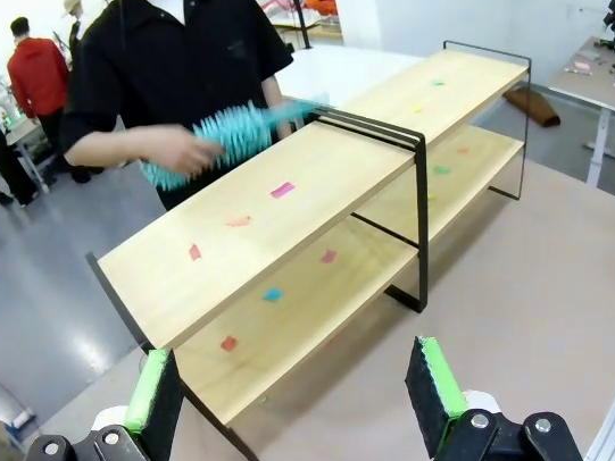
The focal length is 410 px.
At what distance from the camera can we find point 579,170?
2229 millimetres

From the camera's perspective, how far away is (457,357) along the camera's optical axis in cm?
65.0

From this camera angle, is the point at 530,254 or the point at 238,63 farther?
the point at 238,63

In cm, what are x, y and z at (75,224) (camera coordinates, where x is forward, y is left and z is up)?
(298.2, 187.0, 6.9)

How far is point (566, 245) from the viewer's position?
2.532ft

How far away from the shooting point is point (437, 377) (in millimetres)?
115

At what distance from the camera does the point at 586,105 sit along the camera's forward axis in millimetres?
2827

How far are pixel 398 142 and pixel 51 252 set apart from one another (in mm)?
3056

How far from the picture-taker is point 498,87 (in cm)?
63.9

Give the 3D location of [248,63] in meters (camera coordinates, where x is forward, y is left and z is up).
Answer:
(0.867, 0.130, 0.376)

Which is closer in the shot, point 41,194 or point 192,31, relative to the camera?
point 192,31

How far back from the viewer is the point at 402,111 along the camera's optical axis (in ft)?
2.022

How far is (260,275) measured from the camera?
0.414 m

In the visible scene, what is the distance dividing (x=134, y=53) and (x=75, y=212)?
2904mm

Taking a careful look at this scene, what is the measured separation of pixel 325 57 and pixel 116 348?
5.984ft

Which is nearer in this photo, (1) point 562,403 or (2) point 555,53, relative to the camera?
(1) point 562,403

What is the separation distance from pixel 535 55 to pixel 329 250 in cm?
331.9

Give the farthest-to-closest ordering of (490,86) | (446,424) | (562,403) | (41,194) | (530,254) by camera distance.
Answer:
1. (41,194)
2. (530,254)
3. (490,86)
4. (562,403)
5. (446,424)

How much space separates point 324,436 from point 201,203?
15.75 inches

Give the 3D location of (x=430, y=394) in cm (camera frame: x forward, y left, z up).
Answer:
(11.4, -3.7, -4.9)

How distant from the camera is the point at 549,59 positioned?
2845 millimetres

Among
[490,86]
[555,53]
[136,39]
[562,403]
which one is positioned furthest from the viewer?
[555,53]

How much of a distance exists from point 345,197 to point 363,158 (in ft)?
0.266
